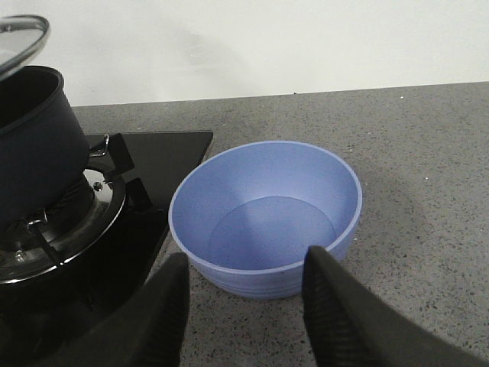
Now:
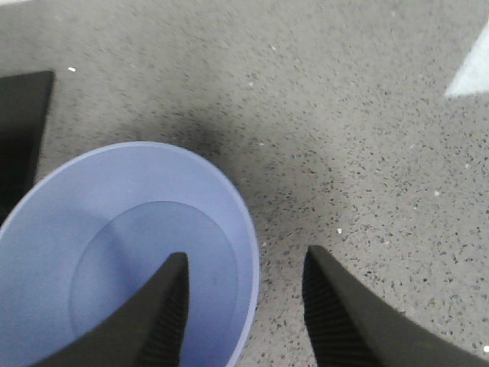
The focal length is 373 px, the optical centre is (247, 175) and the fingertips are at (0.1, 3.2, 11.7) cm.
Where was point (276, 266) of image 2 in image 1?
[364, 253]
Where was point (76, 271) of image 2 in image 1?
[216, 227]
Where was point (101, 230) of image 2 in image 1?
[237, 207]
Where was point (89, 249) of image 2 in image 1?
[226, 217]
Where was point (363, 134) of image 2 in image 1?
[438, 184]
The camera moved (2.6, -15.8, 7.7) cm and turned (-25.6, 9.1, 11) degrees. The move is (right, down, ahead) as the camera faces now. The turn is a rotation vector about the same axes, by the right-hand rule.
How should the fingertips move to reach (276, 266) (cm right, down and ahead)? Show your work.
Match in image 1: (364, 253)
Lens distortion: small
Without the rotation = (364, 253) rotated by (25.6, -9.1, -11) degrees = (299, 66)
Parallax in y = 66 - 266 = -200 px
Pixels from centre = 66 - 175 = -109 px
Depth = (focal length * move down - pixels from centre * move ahead) / parallax = (373 * (-15.8) - (-109) * 7.7) / (-200) = (-5893.4 - (-839.3)) / (-200) = -5054.1 / (-200) = 25.3 cm
Right of the camera = (x - centre x) * depth / focal length = (276 - 247) * 25.3 / 373 = 2.0 cm
Down from the camera = (y - centre y) * depth / focal length = (266 - 175) * 25.3 / 373 = 6.2 cm
Offset = (right, down, depth) - fingertips = (2.0, 6.2, 25.3) - (0.1, 3.2, 11.7) = (1.9, 3.0, 13.6) cm
Between the fingers? no
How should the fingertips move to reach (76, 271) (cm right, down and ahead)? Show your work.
Match in image 1: (216, 227)
Lens distortion: small
Without the rotation = (216, 227) rotated by (25.6, -9.1, -11) degrees = (147, 68)
Parallax in y = 68 - 271 = -203 px
Pixels from centre = 68 - 175 = -107 px
Depth = (focal length * move down - pixels from centre * move ahead) / parallax = (373 * (-15.8) - (-107) * 7.7) / (-203) = (-5893.4 - (-823.9)) / (-203) = -5069.5 / (-203) = 25.0 cm
Right of the camera: about -11.3 cm
Down from the camera: about 6.4 cm
Offset = (right, down, depth) - fingertips = (-11.3, 6.4, 25.0) - (0.1, 3.2, 11.7) = (-11.4, 3.2, 13.3) cm
Between the fingers? no
